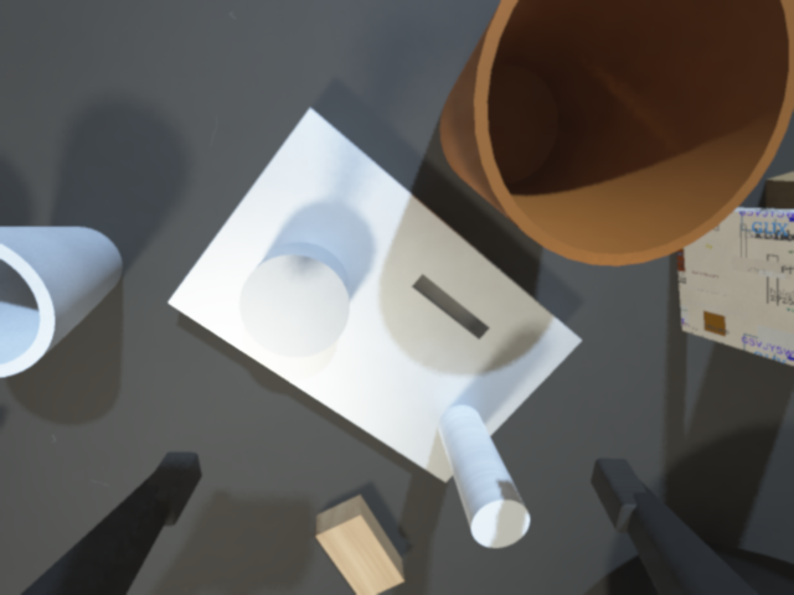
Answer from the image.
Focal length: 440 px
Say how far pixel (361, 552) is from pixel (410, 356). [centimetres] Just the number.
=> 12.1
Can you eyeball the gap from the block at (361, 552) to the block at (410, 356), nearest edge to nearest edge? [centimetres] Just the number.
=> 4.4
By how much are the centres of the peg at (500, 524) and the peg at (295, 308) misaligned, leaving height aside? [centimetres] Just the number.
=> 10.0
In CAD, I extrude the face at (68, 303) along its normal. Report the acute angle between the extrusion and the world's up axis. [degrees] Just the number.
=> 84
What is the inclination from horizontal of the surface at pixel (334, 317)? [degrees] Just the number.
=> 0
